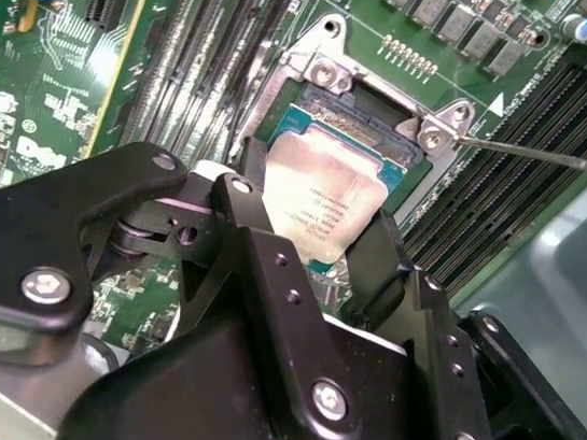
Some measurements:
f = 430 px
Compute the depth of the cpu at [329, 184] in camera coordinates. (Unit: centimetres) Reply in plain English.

The cpu at [329, 184] sits 14.3 cm from the camera.

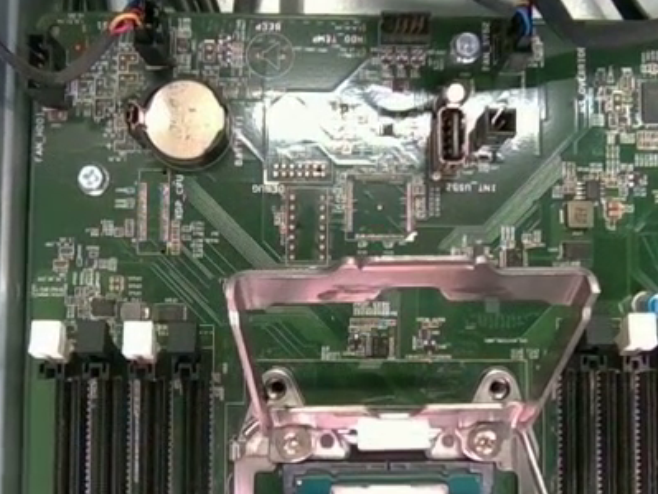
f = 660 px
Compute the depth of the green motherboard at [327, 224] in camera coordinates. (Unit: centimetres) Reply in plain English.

The green motherboard at [327, 224] sits 16.7 cm from the camera.

